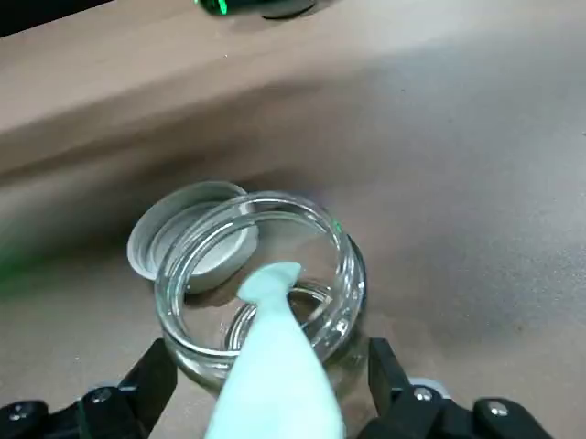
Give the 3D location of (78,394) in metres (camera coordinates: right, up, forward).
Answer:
(-0.115, -0.093, 0.187)

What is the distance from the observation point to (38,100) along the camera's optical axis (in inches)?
21.20

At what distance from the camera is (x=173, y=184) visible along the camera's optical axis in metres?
0.30

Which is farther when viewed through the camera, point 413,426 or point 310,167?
point 310,167

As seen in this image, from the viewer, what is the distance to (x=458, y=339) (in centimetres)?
16.3

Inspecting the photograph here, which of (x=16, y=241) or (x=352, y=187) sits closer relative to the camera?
(x=352, y=187)

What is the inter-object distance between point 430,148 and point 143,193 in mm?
235

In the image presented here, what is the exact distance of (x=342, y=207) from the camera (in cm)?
23.7

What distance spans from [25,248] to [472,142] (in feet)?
1.17

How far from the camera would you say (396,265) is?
0.20 meters

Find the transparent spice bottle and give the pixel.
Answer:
(209, 360)

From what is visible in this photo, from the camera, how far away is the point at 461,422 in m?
0.09

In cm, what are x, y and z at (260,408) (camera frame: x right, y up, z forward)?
(-0.9, -5.1, 9.5)

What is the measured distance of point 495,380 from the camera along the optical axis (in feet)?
0.49

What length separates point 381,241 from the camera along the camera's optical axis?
0.21m

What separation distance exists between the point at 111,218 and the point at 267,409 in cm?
24.6

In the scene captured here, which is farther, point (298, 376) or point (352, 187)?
point (352, 187)

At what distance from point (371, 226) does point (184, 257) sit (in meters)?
0.11
